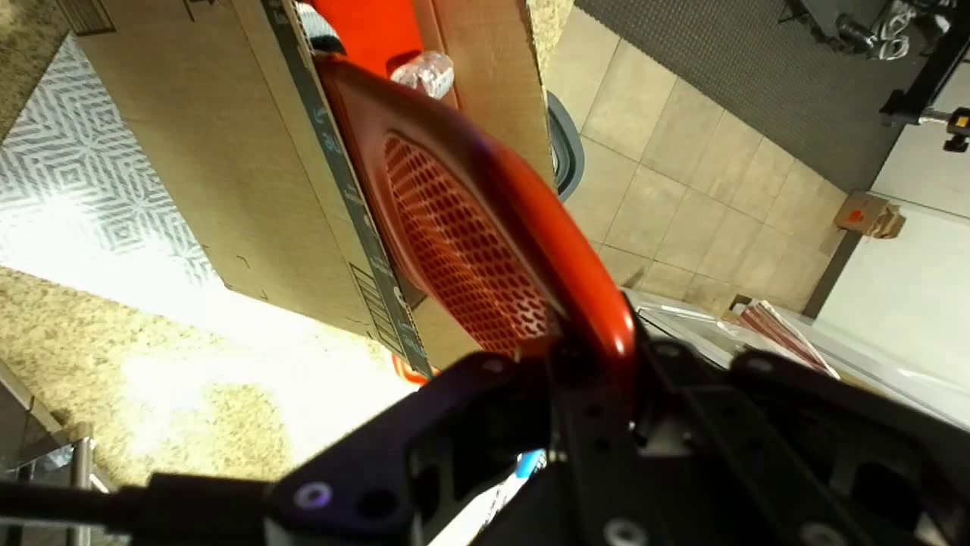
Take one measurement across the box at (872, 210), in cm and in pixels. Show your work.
Actual span ≈ 22.1 cm
Edge pixels: (865, 234), (877, 197)
Apparent span = √((877 - 865)² + (234 - 197)²) = 39 px
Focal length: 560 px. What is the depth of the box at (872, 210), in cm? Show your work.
Depth = focal length · actual span / apparent span = 560 · 22.1 / 39 = 317.3 cm
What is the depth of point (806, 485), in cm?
7.7
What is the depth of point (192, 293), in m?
0.646
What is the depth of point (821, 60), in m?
2.448
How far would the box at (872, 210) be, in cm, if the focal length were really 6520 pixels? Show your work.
Depth = focal length · actual span / apparent span = 6520 · 22.1 / 39 = 3694.7 cm
